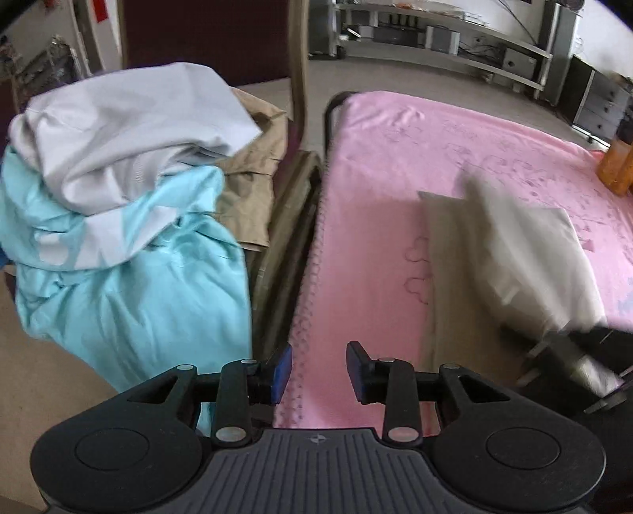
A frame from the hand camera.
From the viewpoint of this photo, the surface at (235, 250) is 8.6 inches away.
From the viewpoint of this photo, the surface at (330, 85) is 58.1 inches away.
From the viewpoint of this photo, the surface at (450, 411) is 2.9 inches away.
